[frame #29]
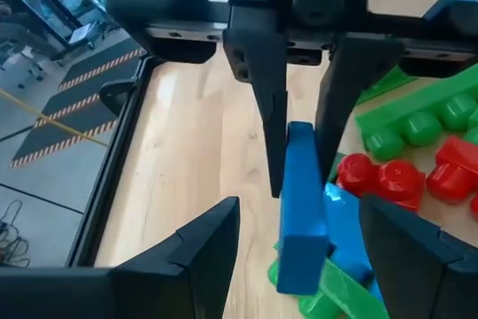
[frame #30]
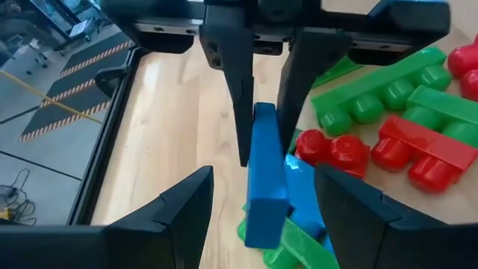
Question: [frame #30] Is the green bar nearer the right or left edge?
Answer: right

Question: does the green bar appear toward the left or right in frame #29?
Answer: right

